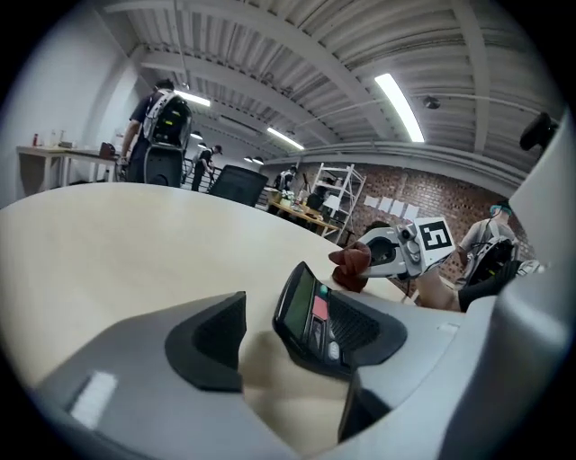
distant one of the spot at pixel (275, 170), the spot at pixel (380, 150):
The spot at pixel (275, 170).
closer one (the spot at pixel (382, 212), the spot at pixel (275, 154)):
The spot at pixel (382, 212).
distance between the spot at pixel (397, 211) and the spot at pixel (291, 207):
2.2m.
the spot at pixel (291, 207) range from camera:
1.5m.
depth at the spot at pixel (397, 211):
2.2m.
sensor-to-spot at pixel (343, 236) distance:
3.0m.
